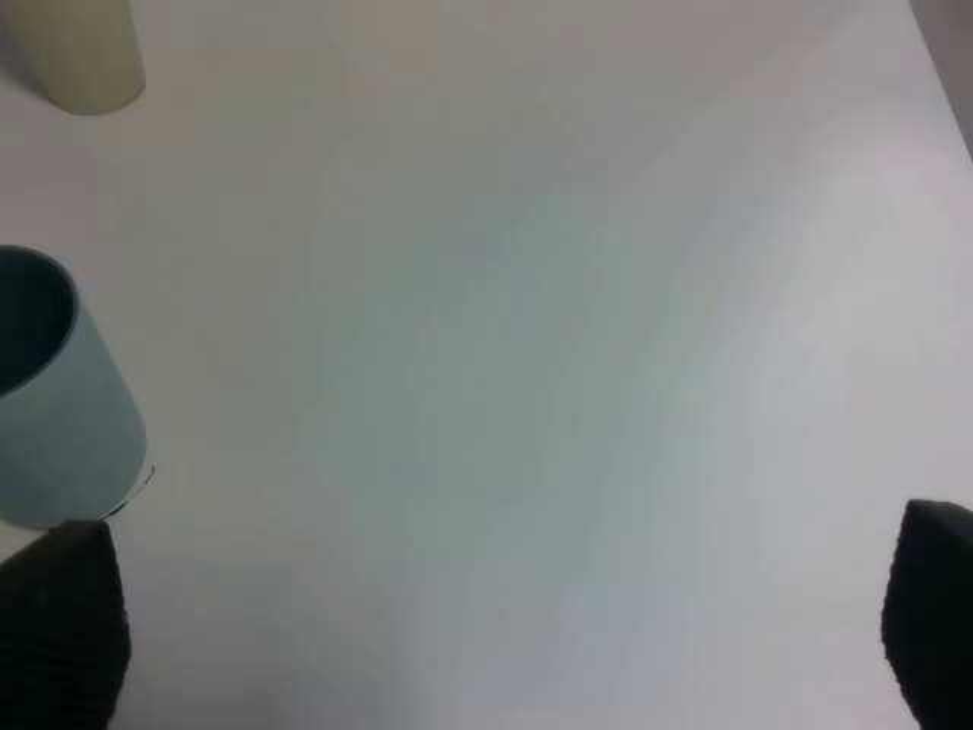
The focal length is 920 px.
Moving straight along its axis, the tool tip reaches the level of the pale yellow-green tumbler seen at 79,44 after 32.8 cm.
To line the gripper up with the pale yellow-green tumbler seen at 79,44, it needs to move 16.8 cm left.
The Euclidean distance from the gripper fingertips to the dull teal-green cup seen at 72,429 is 18.9 cm.
